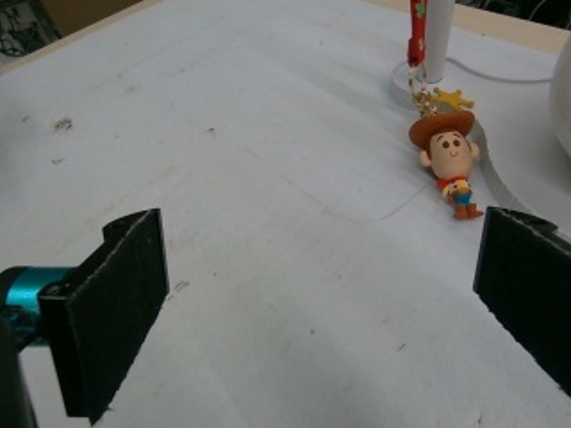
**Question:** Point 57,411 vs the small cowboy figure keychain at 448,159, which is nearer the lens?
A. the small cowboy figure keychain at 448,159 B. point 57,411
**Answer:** B.

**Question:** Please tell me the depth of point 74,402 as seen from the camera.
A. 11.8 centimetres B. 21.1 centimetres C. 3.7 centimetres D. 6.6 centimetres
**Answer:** D.

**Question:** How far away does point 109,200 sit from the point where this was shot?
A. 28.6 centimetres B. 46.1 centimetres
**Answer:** A.

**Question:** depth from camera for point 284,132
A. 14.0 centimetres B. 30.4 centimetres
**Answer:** B.

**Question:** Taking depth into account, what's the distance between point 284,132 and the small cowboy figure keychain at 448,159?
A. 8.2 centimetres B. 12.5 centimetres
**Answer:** B.

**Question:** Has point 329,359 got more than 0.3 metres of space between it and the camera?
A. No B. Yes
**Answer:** A.

